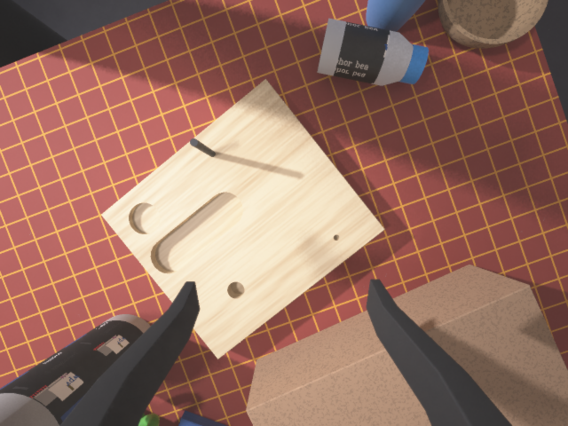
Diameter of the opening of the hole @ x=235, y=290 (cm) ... 1.6cm
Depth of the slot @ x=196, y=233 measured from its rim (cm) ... 0.9cm
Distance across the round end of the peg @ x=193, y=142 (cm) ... 0.6cm
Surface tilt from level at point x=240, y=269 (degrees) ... 0°
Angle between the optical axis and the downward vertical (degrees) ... 3°
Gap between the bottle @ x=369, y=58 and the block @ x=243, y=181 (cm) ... 4.1cm
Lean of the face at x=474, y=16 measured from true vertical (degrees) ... 90°
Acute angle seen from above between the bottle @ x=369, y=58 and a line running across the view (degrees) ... 12°
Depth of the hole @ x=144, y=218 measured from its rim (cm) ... 0.6cm
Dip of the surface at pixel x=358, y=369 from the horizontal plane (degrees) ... 0°
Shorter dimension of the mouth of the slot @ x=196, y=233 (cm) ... 3.3cm
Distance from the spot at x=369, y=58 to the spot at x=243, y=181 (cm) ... 15.0cm
